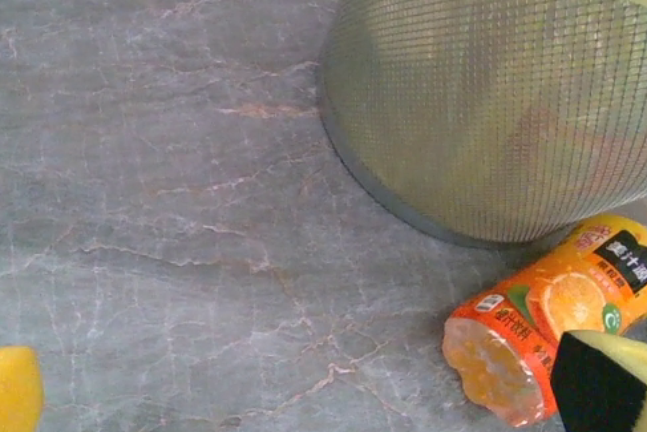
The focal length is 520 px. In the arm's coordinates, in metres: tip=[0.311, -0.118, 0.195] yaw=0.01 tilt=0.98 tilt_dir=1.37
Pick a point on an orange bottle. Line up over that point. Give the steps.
Orange bottle: at (618, 270)
Going straight down, the gripper lands at: (191, 414)
Offset right in the picture ≈ 0.214 m
Offset up in the picture ≈ 0.067 m
Picture right, in the arm's axes = (cos(yaw), sin(yaw)) = (cos(0.01), sin(0.01)) = (1.000, 0.010)
Picture up, in the arm's axes = (-sin(yaw), cos(yaw)) = (-0.010, 1.000)
Move = offset right × picture right + offset up × picture up = 0.214 × (1.000, 0.010) + 0.067 × (-0.010, 1.000) = (0.213, 0.069) m
Target = tip + move = (0.311, -0.118) + (0.213, 0.069) = (0.524, -0.049) m
Length of the move = √(0.213² + 0.069²) = 0.224 m
Already lined up (within 0.02 m)? 0.224 ≥ 0.02, so no
